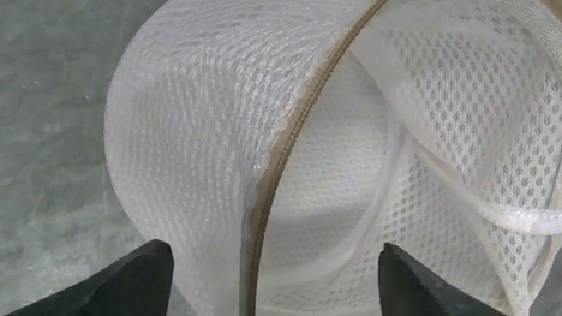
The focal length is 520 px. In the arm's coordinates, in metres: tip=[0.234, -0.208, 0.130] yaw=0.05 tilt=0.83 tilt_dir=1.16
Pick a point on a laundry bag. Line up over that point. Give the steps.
Laundry bag: pixel (339, 119)
Spot straight below the gripper: (177, 191)
Offset right in the image ≈ 0.088 m
Offset up in the image ≈ 0.035 m
Image right, in the arm's axes = (cos(yaw), sin(yaw)) = (cos(0.05), sin(0.05)) = (0.999, 0.050)
Image up, in the arm's axes = (-sin(yaw), cos(yaw)) = (-0.050, 0.999)
Move = offset right × image right + offset up × image up = 0.088 × (0.999, 0.050) + 0.035 × (-0.050, 0.999) = (0.086, 0.039) m
New position = tip + move = (0.234, -0.208) + (0.086, 0.039) = (0.320, -0.169) m
Length of the move = √(0.086² + 0.039²) = 0.094 m
Lined up before moving (within 0.02 m)? 0.094 ≥ 0.02, so no
